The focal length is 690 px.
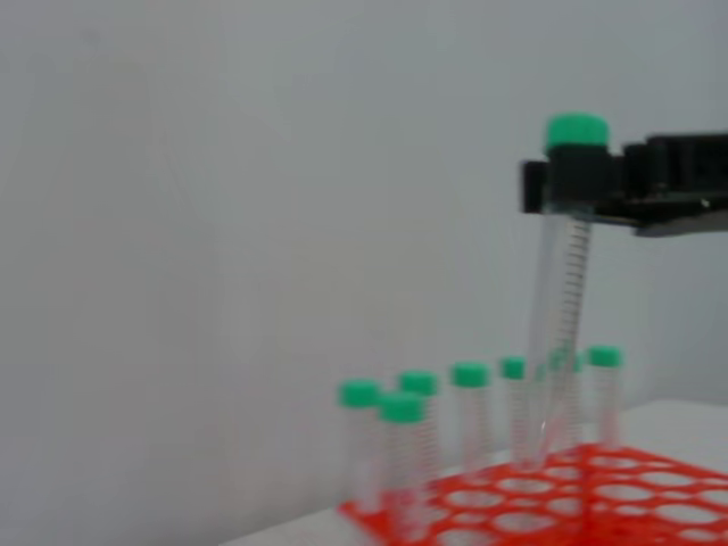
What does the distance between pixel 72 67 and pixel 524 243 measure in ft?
1.330

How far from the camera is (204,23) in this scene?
438 mm

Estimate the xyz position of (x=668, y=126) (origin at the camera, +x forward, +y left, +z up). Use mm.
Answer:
(756, -337, 161)

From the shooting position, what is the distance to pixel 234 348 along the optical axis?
46.2 centimetres

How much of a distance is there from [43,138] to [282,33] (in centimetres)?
18.1

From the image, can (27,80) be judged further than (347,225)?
No

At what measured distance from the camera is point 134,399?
0.415m

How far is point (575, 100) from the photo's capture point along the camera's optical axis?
2.188 feet

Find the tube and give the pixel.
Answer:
[561, 331]

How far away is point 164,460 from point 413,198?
270 mm

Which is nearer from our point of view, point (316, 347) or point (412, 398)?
point (412, 398)

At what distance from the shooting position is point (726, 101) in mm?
823

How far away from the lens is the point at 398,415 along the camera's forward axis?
0.324m

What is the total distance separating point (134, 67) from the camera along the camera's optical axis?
406mm

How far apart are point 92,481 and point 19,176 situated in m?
0.176

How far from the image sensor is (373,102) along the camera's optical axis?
528 mm

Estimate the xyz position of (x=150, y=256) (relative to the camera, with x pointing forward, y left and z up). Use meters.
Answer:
(0.416, 0.123, 0.012)

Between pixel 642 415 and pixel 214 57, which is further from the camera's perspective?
pixel 642 415
